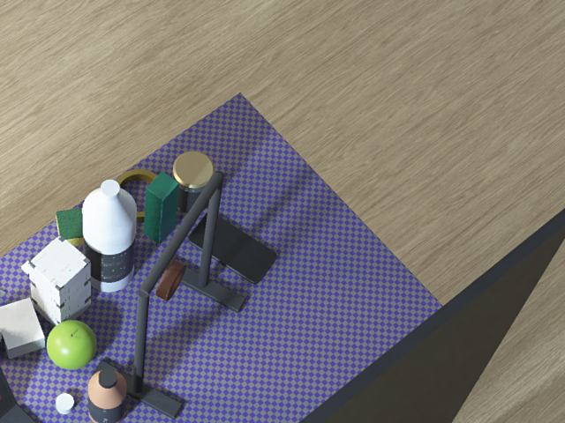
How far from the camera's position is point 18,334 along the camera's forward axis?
8.664 feet

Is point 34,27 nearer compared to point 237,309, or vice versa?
point 237,309

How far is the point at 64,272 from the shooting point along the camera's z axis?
2.55 m

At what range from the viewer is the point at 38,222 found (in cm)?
363.7

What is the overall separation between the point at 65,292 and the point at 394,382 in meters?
0.61

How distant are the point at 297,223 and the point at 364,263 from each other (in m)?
0.14

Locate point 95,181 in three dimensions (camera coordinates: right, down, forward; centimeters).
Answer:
(-44.1, -7.2, 370.1)

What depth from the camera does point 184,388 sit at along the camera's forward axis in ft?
8.78

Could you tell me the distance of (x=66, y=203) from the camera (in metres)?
3.67

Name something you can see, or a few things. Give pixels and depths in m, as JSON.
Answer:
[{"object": "box", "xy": [60, 281], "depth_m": 2.541}]

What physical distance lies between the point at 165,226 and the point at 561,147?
1.45m

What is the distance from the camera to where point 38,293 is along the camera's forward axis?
8.626 feet

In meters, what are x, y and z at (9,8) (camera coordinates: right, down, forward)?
(-0.679, -0.505, 3.891)

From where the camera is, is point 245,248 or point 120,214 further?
point 245,248

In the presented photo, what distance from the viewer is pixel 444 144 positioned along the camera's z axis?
3846mm

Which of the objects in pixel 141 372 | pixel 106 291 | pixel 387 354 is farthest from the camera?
pixel 106 291

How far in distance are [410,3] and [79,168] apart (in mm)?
972

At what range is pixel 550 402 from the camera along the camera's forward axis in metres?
3.57
